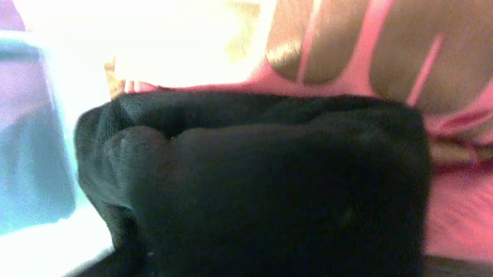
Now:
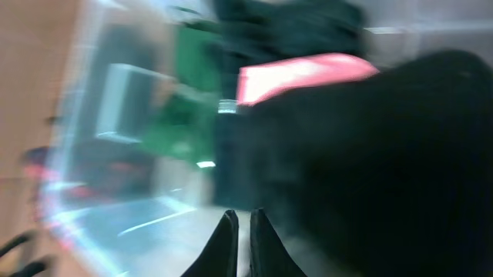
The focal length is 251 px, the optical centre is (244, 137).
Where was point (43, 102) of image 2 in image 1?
out of view
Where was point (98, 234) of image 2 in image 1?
out of view
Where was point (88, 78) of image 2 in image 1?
out of view
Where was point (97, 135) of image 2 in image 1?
out of view
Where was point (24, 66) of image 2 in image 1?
out of view
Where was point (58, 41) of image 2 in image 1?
out of view
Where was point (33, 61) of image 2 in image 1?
out of view
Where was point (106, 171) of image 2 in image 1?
out of view
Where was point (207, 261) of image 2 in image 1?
on the gripper
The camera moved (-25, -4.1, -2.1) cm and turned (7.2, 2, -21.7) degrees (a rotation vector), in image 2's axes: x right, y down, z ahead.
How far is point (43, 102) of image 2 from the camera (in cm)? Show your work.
In image 1: out of view, so can't triangulate
Depth by eye ≈ 71.6 cm
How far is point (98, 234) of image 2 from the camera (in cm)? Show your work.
In image 1: out of view, so can't triangulate
Depth by eye ≈ 25.5 cm
